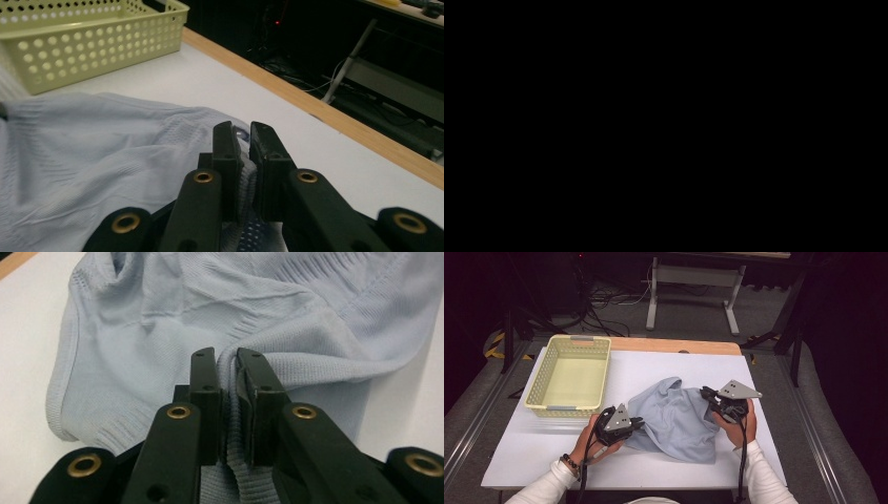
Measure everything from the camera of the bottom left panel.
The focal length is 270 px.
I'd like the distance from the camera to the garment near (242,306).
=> ~17.0 cm
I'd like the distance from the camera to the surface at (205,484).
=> ~9.9 cm
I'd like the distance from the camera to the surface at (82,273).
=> ~19.7 cm
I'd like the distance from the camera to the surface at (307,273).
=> ~18.7 cm
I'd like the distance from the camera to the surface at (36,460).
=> ~16.8 cm
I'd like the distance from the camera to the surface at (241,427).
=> ~9.5 cm
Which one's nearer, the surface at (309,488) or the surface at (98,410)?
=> the surface at (309,488)
